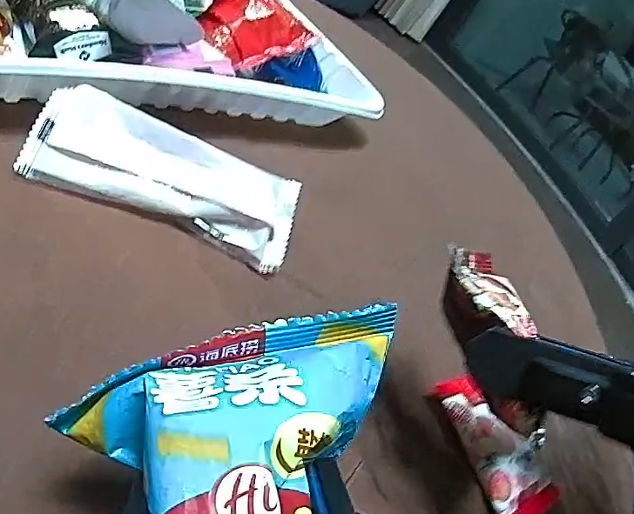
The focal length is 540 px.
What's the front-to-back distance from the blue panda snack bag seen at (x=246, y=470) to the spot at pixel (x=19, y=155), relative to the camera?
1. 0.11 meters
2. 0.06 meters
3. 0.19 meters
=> 1
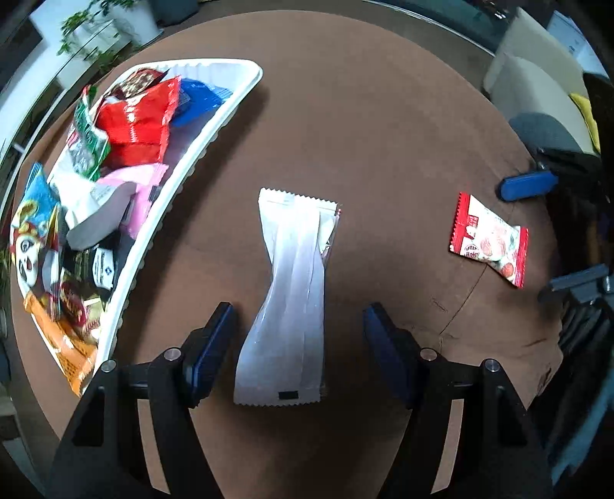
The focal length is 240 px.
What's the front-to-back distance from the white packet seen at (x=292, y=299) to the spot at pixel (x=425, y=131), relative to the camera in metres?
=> 0.03 meters
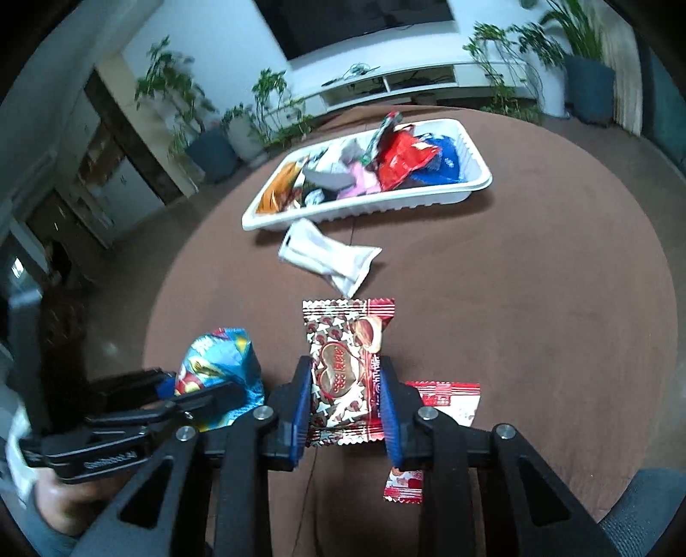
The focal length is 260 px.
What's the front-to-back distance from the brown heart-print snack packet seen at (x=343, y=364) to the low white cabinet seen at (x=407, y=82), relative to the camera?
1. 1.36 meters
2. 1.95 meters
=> 1
